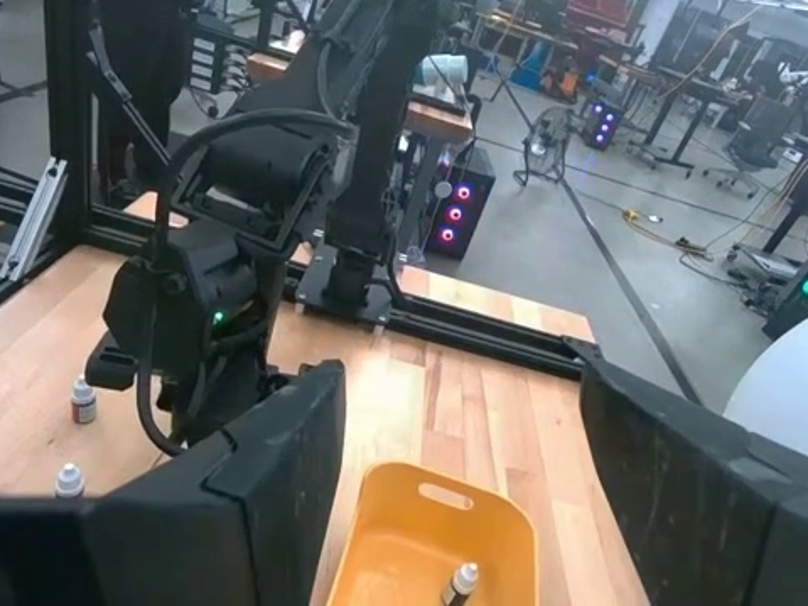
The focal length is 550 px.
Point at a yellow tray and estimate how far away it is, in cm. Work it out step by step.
Location: (434, 524)
Opposite edges: (350, 534), (533, 534)
Span in pixels = 533 - 350 = 183 px
Actual span ≈ 15.2 cm
Depth = focal length * actual span / span in pixels = 550 * 15.2 / 183 = 45.7 cm
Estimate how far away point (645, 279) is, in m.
3.586
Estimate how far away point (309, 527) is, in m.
0.084
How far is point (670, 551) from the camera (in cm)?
7.4
